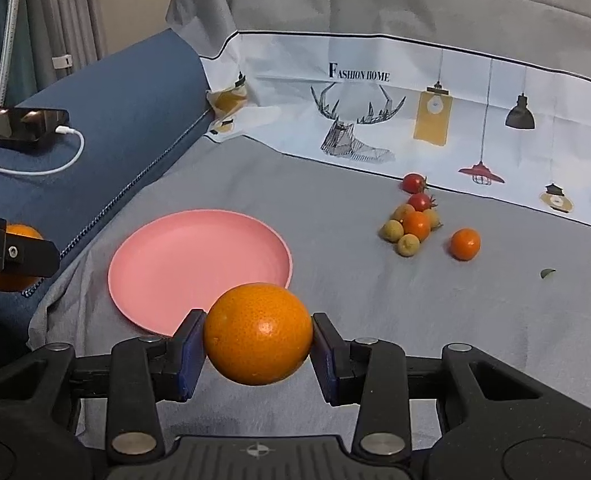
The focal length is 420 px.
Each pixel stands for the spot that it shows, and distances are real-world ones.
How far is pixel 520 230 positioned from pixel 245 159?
1.419 ft

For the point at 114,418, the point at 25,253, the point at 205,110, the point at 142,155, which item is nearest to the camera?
the point at 114,418

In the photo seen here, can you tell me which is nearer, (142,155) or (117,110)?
(117,110)

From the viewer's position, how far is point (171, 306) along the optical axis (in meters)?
0.423

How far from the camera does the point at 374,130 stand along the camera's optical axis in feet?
2.393

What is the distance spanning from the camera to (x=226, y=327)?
4.83 inches

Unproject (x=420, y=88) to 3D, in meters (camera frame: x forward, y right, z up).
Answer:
(0.710, 0.232, 0.271)

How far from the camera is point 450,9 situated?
2.085 ft

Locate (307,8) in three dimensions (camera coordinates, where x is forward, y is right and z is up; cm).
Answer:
(69.9, 2.9, 42.6)

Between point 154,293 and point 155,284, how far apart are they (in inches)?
0.49

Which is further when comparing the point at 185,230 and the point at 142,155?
the point at 142,155

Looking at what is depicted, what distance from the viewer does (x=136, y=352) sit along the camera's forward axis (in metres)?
0.089

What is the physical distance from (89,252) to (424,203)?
43.0 cm

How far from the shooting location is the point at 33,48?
785 millimetres

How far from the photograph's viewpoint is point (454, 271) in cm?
48.5

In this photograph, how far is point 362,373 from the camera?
3.90 inches

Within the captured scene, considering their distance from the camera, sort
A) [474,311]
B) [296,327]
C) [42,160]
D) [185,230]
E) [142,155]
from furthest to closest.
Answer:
[142,155], [185,230], [474,311], [42,160], [296,327]

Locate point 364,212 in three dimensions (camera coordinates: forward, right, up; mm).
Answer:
(576, 94, 38)

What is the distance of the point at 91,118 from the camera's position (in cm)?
47.4

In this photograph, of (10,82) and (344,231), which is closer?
(344,231)

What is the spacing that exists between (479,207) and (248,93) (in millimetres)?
482

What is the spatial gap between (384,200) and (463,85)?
0.301m

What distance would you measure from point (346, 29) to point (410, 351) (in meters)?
0.582
